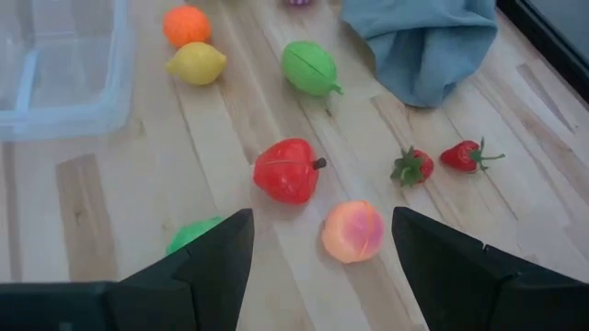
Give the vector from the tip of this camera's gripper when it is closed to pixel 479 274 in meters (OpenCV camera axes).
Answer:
(0.029, 0.004, -0.046)

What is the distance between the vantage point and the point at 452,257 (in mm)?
72

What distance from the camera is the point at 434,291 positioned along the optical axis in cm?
8.0

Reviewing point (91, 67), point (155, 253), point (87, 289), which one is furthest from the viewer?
point (91, 67)

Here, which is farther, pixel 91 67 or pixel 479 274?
pixel 91 67

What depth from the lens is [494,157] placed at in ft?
1.06

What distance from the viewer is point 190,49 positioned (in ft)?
1.01

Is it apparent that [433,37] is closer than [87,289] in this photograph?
No

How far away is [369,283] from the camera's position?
268mm

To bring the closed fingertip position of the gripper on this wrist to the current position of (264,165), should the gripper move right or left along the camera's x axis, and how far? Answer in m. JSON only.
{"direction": "left", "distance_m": 0.038}

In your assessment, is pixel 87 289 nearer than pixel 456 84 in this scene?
Yes

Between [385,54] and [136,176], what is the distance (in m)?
0.30

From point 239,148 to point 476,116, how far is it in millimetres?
273

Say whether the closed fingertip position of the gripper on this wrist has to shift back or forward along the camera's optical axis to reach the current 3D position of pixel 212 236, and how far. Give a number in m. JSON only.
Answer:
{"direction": "back", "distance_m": 0.028}

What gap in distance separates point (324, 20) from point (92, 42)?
286 mm

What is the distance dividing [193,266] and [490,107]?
1.290ft

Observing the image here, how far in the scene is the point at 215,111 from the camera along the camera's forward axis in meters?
0.33

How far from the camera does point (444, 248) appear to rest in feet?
0.24

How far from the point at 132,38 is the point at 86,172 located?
0.18 metres

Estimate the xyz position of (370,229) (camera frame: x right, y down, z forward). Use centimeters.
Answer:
(6.1, 5.0, 24.4)

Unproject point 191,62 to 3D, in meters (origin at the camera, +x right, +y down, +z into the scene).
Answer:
(-0.107, -0.109, 0.308)

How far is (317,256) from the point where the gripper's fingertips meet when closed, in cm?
17.7

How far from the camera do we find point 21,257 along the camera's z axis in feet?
0.85

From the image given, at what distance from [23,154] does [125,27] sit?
16.4 centimetres

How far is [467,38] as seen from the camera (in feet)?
1.09

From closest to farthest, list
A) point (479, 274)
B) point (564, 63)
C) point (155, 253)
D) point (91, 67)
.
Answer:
point (479, 274)
point (155, 253)
point (91, 67)
point (564, 63)

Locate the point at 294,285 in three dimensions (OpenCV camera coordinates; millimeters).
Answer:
(0, 104, 264)
